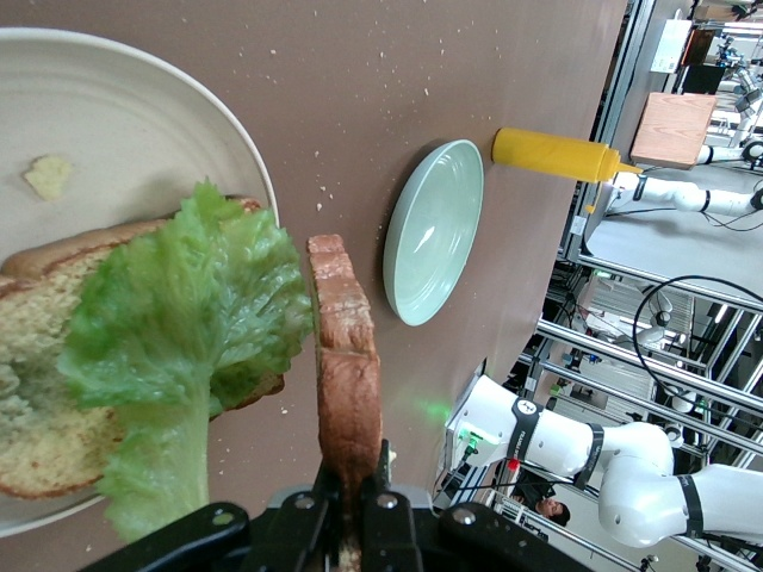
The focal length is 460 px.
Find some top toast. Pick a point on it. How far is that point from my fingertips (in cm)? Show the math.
Where the fingertips would meet: at (356, 465), depth ≈ 16.4 cm
Top toast: at (347, 371), depth ≈ 12.8 cm
Forward = object depth - fingertip depth = 12.8 - 16.4 = -3.6 cm
Right of the fingertips ≈ 0.0 cm
Down from the fingertips ≈ -4.0 cm
Total distance = sqrt(forward^2 + right^2 + down^2) = sqrt((-3.6)^2 + 0.0^2 + (-4.0)^2) = 5.4 cm
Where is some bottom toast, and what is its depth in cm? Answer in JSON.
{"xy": [42, 406], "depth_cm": 18.2}
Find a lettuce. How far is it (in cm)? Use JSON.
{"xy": [180, 346], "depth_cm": 19.8}
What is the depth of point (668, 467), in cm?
86.1
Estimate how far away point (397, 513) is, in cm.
11.2
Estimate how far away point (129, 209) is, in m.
0.209
